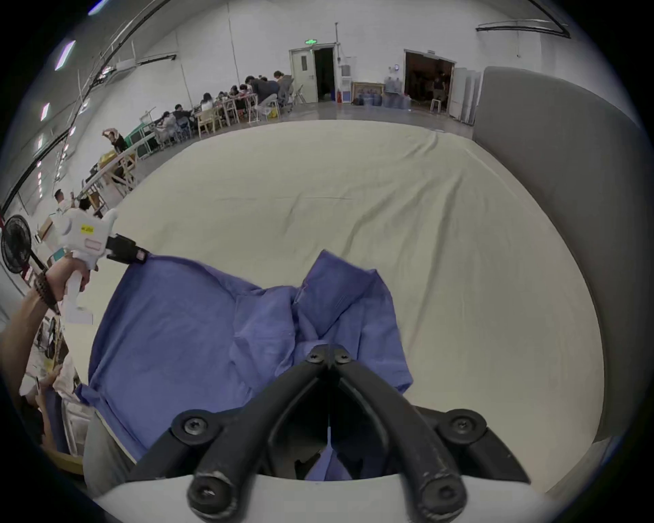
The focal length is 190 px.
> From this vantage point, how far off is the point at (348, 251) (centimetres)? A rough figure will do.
about 30 centimetres
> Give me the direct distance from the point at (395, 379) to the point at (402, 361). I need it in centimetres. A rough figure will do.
about 2 centimetres
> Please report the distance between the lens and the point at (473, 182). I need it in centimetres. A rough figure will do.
about 43 centimetres
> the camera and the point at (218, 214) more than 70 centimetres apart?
nope
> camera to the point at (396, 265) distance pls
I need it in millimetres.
about 273 millimetres
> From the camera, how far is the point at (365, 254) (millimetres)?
about 289 millimetres
